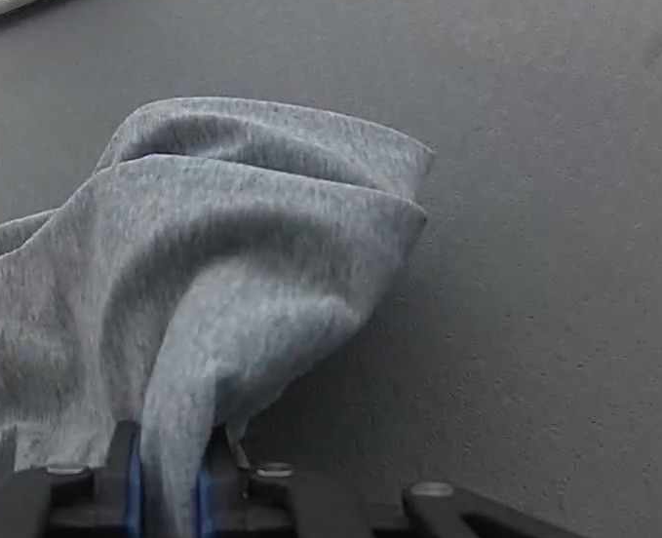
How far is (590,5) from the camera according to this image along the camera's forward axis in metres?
0.31

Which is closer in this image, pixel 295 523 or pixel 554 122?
pixel 295 523

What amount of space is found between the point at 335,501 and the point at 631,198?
204mm

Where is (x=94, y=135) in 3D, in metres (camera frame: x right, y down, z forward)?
(-0.118, -0.068, 0.350)

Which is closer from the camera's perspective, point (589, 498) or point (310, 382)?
point (589, 498)

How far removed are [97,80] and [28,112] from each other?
45 mm

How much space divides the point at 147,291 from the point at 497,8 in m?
0.25

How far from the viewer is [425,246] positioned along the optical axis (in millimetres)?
263

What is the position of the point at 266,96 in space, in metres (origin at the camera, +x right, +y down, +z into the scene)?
(-0.028, -0.080, 0.331)

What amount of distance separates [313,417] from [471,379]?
5.3 cm

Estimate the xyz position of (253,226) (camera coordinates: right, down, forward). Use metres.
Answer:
(-0.016, -0.009, 0.151)

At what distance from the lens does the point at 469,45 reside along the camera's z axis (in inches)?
12.46

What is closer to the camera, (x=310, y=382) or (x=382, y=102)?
(x=310, y=382)

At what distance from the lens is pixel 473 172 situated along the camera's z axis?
277mm

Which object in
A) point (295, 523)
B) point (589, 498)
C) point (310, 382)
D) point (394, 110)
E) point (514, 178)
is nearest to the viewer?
point (295, 523)

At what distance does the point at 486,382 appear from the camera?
0.23 metres

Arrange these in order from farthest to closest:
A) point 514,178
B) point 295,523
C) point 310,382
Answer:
point 514,178
point 310,382
point 295,523

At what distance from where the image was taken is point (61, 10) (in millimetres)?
430

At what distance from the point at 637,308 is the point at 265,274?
143 mm

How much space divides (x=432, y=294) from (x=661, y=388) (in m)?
0.09

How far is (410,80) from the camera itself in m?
0.31

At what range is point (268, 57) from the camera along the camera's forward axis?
347 mm

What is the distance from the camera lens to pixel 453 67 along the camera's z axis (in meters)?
0.31
